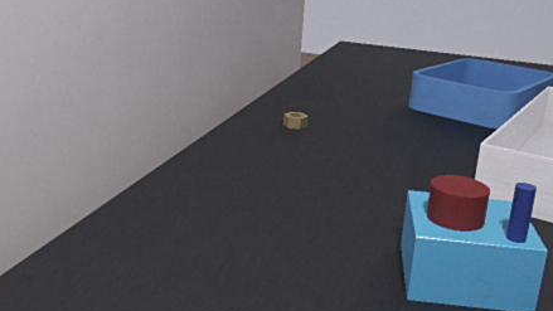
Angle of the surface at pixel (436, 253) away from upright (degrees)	0 deg
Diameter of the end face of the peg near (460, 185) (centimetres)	4 cm
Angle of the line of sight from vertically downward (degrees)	71 deg
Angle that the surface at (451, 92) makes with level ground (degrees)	90 deg
